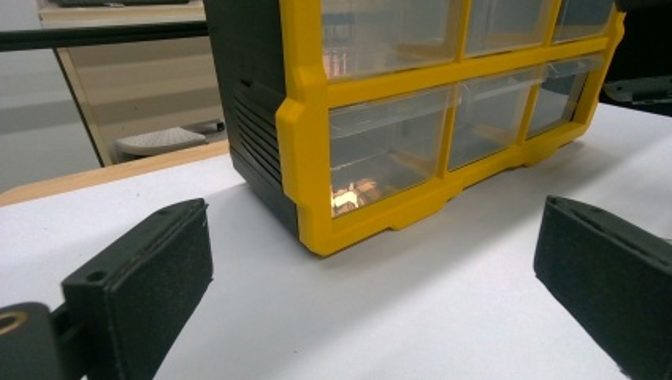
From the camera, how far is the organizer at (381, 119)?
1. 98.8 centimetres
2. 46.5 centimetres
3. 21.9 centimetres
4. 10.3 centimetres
3
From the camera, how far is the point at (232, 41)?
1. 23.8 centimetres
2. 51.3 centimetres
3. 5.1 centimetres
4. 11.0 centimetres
1
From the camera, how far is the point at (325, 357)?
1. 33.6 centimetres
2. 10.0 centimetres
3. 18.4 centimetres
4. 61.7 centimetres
3
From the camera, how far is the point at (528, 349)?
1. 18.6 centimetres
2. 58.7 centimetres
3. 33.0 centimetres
1
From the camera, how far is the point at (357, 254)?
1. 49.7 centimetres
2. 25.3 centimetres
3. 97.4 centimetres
2
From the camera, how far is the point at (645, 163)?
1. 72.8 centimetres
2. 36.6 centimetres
2
